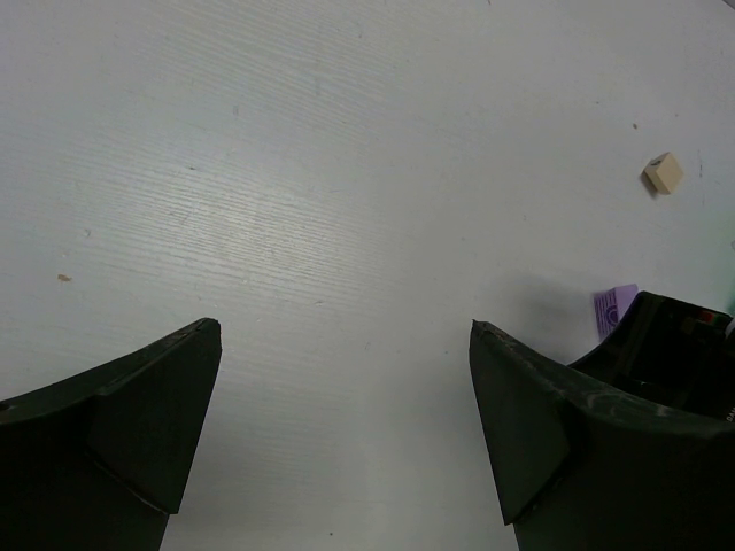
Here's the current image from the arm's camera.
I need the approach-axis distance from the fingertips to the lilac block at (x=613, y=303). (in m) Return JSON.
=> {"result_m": 0.160}
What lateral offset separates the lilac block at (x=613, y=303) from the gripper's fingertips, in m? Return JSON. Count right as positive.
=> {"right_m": 0.235}
